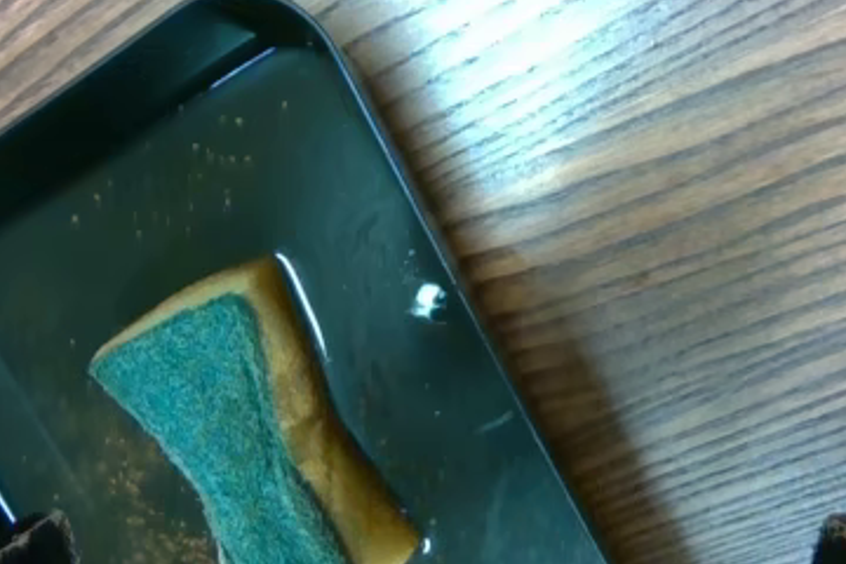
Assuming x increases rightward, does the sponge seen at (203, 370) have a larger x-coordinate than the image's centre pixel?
no
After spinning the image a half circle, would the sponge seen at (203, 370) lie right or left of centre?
right
